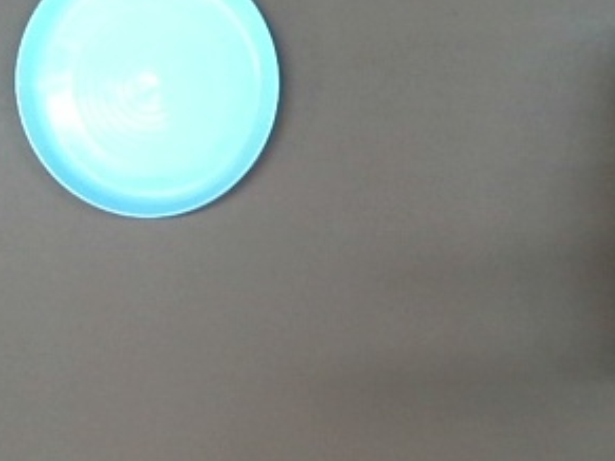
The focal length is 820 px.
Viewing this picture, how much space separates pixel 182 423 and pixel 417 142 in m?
0.272

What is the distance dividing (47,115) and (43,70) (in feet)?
0.101

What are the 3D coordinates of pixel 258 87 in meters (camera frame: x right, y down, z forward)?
(-0.035, -0.100, 0.584)

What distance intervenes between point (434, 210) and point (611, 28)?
0.583 ft

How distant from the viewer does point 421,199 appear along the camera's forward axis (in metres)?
0.609

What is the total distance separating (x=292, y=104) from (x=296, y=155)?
3.6 centimetres

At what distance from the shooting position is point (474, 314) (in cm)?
61.7

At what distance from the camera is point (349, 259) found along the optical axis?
23.97 inches

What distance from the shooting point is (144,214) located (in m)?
0.582

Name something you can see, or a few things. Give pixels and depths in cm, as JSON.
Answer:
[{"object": "blue plate", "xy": [151, 83], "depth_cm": 58.5}]

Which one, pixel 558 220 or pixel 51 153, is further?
pixel 558 220

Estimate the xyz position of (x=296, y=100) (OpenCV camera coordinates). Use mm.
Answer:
(-9, -92, 598)

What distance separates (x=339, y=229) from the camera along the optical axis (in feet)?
1.990

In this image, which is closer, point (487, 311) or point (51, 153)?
point (51, 153)

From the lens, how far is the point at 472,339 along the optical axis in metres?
0.618

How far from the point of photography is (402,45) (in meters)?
0.600

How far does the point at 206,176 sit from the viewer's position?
59.1 cm
